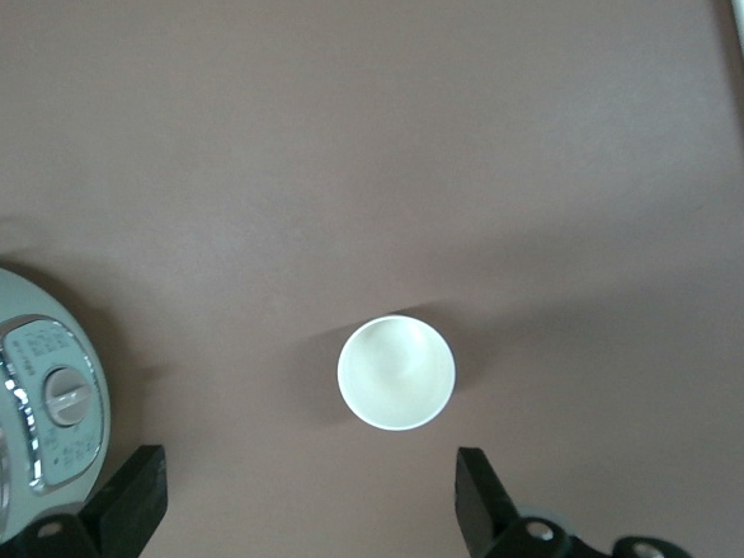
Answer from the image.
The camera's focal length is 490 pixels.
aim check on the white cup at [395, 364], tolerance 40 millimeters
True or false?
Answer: false
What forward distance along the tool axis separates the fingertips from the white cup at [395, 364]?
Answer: about 232 millimeters
